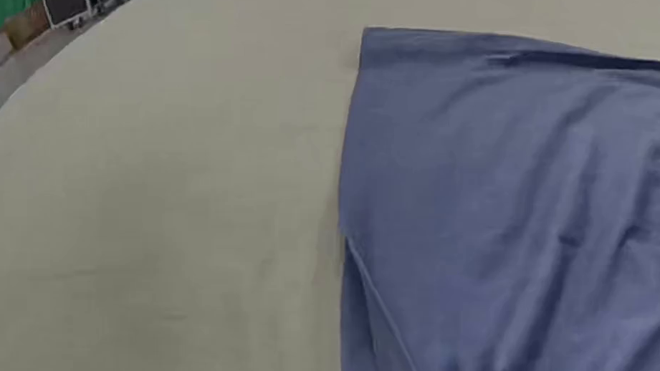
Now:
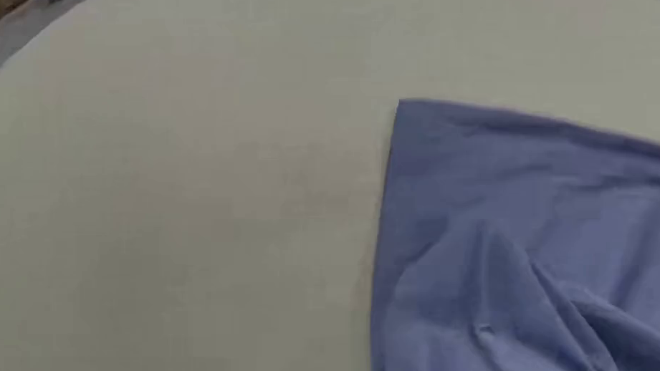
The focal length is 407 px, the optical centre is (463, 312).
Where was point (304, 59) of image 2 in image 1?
[274, 51]
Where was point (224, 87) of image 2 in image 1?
[207, 77]
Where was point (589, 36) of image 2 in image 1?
[546, 10]
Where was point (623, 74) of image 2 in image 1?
[572, 37]
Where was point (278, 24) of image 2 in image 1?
[258, 27]
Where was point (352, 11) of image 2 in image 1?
[323, 11]
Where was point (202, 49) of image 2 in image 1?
[194, 53]
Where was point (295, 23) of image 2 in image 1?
[273, 25]
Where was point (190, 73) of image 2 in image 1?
[182, 71]
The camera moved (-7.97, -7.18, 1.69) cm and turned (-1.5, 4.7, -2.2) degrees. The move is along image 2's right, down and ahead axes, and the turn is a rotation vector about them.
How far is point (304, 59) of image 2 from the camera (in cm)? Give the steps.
Same point in image 1: (274, 51)
Lens distortion: too large to triangulate
Depth ≈ 32.9 cm
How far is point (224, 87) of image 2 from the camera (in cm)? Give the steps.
Same point in image 1: (207, 77)
Lens distortion: too large to triangulate
Depth ≈ 29.4 cm
